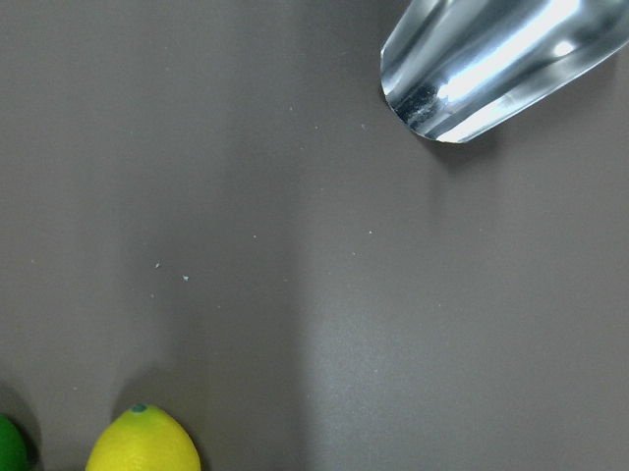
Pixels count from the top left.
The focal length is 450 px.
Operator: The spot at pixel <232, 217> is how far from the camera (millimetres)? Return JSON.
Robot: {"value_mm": 284}
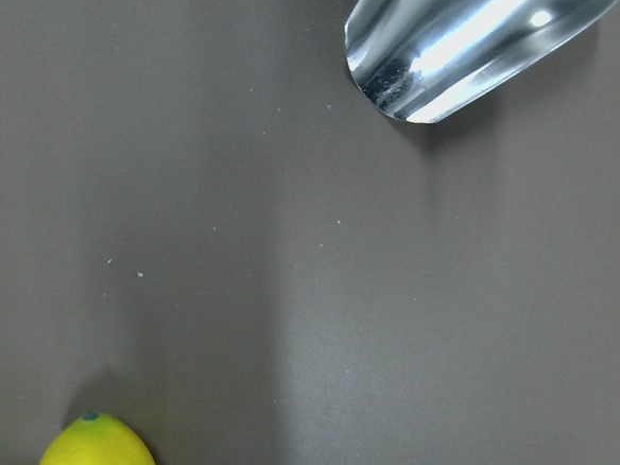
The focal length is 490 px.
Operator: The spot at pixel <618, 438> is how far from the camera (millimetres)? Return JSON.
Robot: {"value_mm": 287}
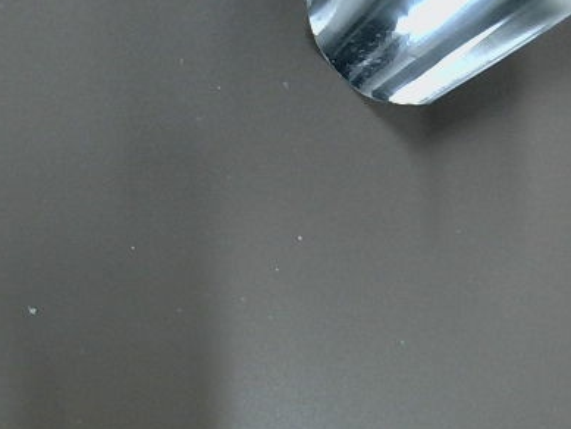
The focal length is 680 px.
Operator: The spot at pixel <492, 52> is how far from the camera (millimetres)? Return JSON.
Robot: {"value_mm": 262}
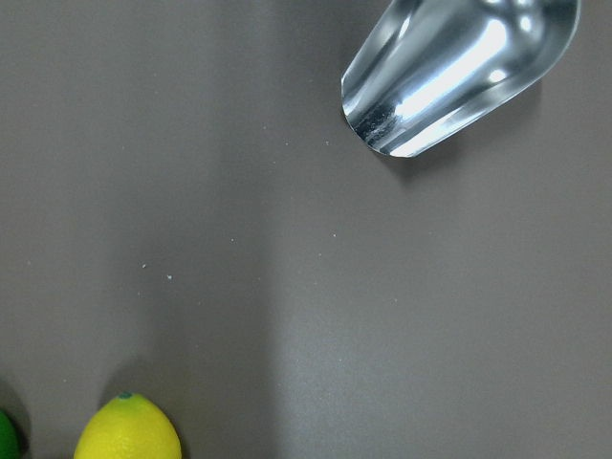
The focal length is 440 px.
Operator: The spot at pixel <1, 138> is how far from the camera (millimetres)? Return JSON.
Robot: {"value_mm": 312}
